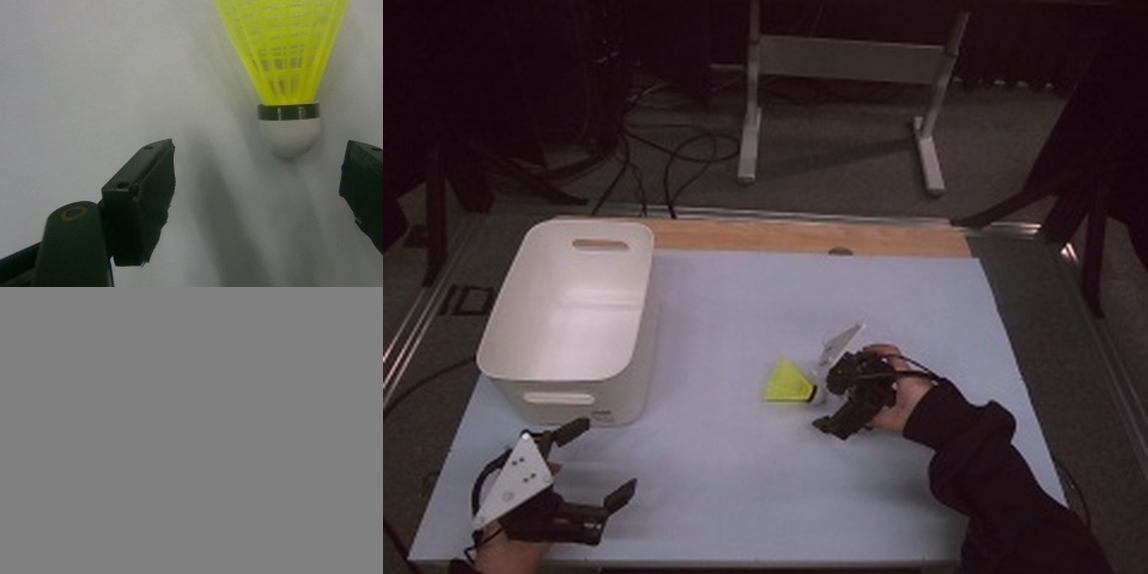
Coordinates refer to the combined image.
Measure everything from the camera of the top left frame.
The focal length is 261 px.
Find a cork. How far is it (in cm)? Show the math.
Pixel: (289, 133)
Edges: (260, 131), (320, 130)
Span in pixels = sqrt((320 - 260)**2 + (131 - 130)**2) = 60 px
Physical span ~ 2.5 cm
Distance from the camera = focal length * physical span / span in pixels = 261 * 2.5 / 60 = 10.9 cm
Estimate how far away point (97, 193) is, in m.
0.124
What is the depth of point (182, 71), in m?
0.133
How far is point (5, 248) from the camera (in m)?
0.121
